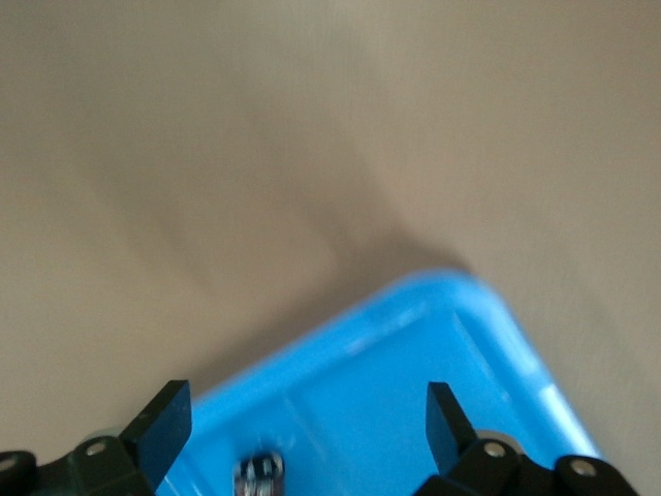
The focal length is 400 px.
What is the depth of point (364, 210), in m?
0.214
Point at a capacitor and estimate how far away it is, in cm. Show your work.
Pixel: (259, 472)
Opposite edges: (235, 473), (283, 473)
Size in pixels = 283 − 235 = 48 px
True size ≈ 2.9 cm
Distance = focal length × true size / size in pixels = 400 × 2.9 / 48 = 24.2 cm
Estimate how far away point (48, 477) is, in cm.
10.0
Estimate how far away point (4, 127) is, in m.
0.247
